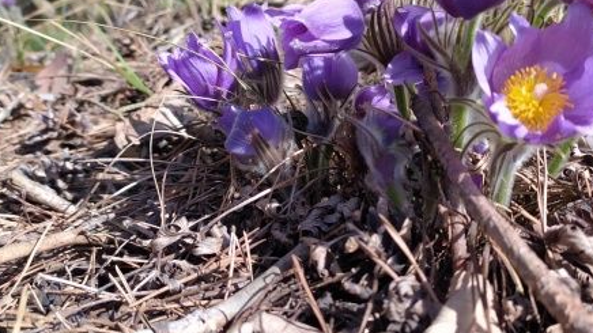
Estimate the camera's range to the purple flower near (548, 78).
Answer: 267 mm
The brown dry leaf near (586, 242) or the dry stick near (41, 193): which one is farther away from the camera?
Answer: the dry stick
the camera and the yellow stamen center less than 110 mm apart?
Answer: no
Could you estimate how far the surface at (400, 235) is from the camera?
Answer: 276 mm
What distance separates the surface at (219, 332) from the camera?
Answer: 272 mm
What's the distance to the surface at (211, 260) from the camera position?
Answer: 309 mm
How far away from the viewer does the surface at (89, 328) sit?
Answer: 276 mm
